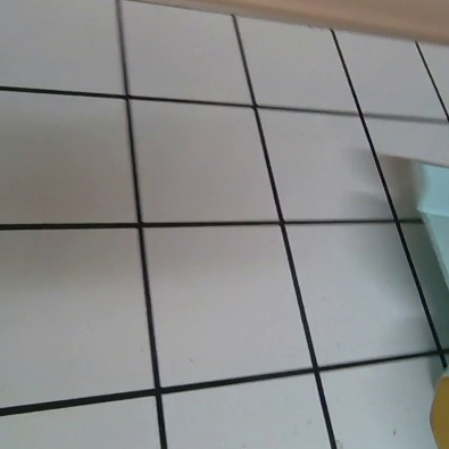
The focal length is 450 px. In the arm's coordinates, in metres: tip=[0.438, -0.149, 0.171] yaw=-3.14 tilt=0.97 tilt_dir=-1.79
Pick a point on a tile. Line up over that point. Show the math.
Tile: pixel (249, 442)
Spot straight below the gripper: (111, 435)
Offset right in the image ≈ 0.076 m
Offset up in the image ≈ -0.002 m
Image right, in the arm's axes = (cos(yaw), sin(yaw)) = (cos(-3.14), sin(-3.14)) = (-1.000, -0.002)
Image up, in the arm's axes = (-sin(yaw), cos(yaw)) = (0.002, -1.000)
Move = offset right · image right + offset up · image up = 0.076 · (-1.000, -0.002) + (-0.002) · (0.002, -1.000) = (-0.076, 0.002) m
New position = tip + move = (0.438, -0.149) + (-0.076, 0.002) = (0.362, -0.147) m
Length of the move = √((-0.076)² + 0.002²) = 0.076 m
Lined up already (within 0.02 m)? 0.076 ≥ 0.02, so no
